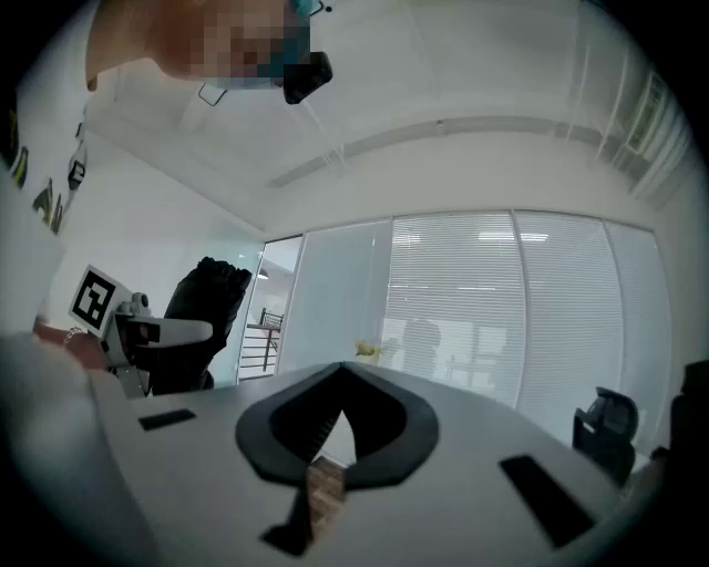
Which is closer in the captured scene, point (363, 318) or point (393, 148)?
point (363, 318)

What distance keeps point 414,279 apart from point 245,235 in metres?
2.328

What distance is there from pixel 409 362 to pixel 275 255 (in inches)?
84.39

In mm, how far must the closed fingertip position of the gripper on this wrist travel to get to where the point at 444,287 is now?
1273

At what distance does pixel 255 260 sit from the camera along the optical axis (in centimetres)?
225.7

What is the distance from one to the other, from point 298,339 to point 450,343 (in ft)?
4.521

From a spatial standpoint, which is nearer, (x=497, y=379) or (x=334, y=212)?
(x=497, y=379)

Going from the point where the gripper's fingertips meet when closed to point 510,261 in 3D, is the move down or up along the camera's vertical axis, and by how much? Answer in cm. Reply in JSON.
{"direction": "up", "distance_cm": 19.6}

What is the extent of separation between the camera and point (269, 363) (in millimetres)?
2559

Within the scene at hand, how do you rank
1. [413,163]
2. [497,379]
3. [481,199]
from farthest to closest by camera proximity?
1. [413,163]
2. [481,199]
3. [497,379]

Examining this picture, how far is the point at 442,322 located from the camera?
1119mm

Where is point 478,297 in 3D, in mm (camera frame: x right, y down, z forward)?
(890, 120, 1052)

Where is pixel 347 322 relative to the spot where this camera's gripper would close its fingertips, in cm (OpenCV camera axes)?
(-6.2, 31.7, 133.7)

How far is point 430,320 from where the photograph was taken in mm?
1163

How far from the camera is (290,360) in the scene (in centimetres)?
158.0

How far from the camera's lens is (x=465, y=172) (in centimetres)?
129.0

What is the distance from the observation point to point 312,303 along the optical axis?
164.9cm

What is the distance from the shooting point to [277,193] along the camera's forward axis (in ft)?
8.616

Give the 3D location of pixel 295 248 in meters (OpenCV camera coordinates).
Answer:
(-0.772, -0.416, 2.066)

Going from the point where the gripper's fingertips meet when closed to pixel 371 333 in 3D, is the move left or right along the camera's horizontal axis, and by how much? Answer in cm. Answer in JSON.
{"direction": "right", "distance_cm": 14.2}

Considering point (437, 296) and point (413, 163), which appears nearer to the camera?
point (437, 296)

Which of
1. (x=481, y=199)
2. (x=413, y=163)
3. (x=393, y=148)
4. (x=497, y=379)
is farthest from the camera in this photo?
(x=393, y=148)

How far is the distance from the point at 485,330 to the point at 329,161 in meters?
2.511

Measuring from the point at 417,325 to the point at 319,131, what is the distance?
2277 millimetres

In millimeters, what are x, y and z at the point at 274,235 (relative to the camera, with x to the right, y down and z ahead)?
(-1190, -670, 2276)

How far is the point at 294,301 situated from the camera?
1.763m

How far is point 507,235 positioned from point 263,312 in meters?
2.972
